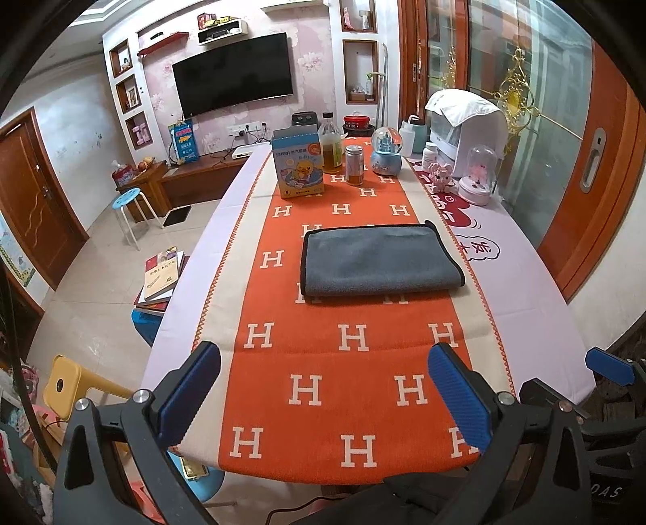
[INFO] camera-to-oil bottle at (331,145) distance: 68.7cm.
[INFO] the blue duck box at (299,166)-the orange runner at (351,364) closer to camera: The orange runner.
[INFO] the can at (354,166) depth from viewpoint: 65.1cm.
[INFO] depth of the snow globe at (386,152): 69.0cm.
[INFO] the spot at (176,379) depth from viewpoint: 7.5cm.
